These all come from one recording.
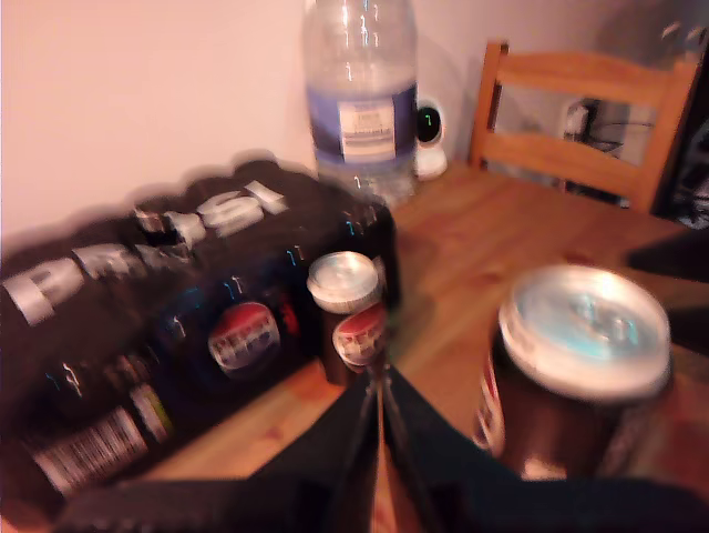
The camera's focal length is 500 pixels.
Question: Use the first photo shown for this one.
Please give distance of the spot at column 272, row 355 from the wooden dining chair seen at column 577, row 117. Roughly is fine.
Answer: 1251 millimetres

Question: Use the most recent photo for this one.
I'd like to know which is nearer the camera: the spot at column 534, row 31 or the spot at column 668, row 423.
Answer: the spot at column 668, row 423

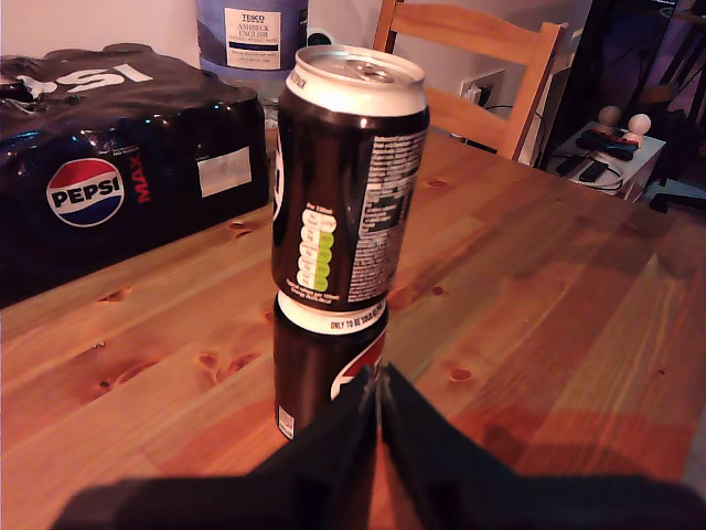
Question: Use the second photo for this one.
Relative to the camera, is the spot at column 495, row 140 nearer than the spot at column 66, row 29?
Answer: nope

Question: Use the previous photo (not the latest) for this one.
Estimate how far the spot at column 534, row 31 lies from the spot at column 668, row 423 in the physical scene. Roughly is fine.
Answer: 922 millimetres

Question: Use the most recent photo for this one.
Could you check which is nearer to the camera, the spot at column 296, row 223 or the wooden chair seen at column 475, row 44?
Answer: the spot at column 296, row 223

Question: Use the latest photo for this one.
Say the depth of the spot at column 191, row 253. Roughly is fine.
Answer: 473 millimetres

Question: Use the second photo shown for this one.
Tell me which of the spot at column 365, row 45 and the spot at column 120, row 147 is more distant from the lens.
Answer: the spot at column 365, row 45

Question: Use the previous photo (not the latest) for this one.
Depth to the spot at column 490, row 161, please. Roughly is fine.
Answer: 925 millimetres

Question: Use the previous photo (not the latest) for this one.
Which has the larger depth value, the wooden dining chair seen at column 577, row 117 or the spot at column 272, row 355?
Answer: the wooden dining chair seen at column 577, row 117

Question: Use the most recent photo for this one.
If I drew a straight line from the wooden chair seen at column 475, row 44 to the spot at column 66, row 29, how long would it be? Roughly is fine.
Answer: 587 millimetres

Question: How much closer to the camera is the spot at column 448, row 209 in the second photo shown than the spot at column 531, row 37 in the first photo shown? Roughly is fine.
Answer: 471 millimetres

